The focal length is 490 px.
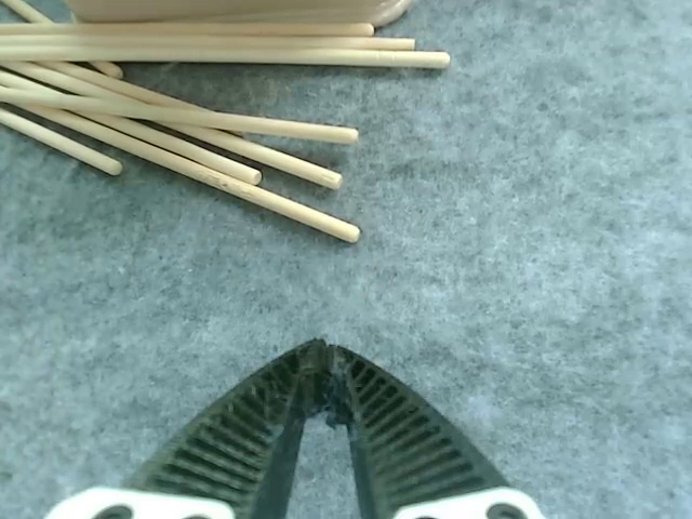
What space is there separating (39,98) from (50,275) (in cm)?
7.1

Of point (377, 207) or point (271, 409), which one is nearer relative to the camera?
point (271, 409)

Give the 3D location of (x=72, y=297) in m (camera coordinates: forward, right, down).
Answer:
(0.168, -0.098, 0.013)

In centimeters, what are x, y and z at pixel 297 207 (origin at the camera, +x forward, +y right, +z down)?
(16.4, -2.0, -1.8)

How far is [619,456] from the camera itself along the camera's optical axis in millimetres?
132

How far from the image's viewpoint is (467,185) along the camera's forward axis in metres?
0.163

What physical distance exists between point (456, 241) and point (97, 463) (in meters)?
0.130

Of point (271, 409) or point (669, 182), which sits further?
point (669, 182)

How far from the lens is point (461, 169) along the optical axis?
0.543 feet

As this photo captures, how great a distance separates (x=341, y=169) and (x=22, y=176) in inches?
4.86

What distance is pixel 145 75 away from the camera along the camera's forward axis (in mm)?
195

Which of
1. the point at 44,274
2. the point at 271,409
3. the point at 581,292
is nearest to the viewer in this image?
the point at 271,409

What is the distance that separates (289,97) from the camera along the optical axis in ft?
0.601

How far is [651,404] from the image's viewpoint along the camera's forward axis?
0.444 ft

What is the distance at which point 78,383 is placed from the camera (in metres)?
0.158

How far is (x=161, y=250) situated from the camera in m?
0.170
